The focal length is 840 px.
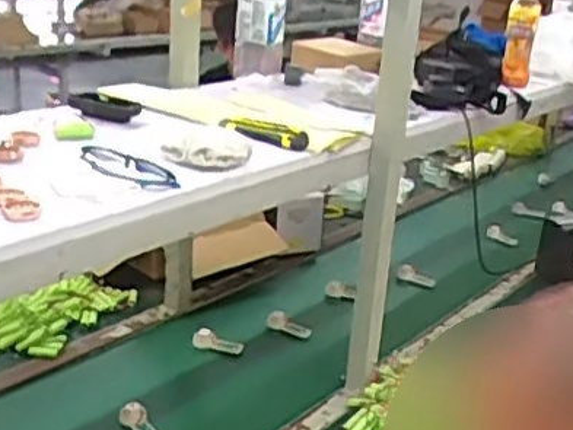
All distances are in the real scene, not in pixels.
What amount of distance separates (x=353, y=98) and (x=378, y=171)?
0.21m

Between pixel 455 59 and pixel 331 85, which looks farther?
pixel 455 59

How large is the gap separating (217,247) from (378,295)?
44.4cm

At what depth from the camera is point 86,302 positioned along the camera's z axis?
167.5 centimetres

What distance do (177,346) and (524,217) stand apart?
4.489 ft

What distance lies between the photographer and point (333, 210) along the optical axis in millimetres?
2317

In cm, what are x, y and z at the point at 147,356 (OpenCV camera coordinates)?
(-25.0, 25.6, 154.0)

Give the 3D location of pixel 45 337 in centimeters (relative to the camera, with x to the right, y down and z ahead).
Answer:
(-43.3, 22.2, 155.1)

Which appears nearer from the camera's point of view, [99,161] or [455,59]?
[99,161]

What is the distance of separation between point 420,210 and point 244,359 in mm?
1151

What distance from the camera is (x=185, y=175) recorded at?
108.6 cm

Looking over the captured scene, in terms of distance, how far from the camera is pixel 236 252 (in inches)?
73.90

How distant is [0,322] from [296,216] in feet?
2.27

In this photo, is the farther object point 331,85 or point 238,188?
point 331,85

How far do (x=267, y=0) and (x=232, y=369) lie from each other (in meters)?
0.68

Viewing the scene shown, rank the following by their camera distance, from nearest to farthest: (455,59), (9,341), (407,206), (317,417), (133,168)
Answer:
(133,168), (317,417), (9,341), (455,59), (407,206)

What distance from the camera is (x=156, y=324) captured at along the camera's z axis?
1.66 meters

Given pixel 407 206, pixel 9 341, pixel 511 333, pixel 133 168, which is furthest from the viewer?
pixel 407 206

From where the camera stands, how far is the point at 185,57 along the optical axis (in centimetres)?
157.9

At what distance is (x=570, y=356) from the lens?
0.67m

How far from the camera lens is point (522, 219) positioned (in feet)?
8.26

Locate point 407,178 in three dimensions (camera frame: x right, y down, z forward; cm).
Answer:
(37.6, -11.4, 259.3)

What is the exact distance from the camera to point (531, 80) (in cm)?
205.0
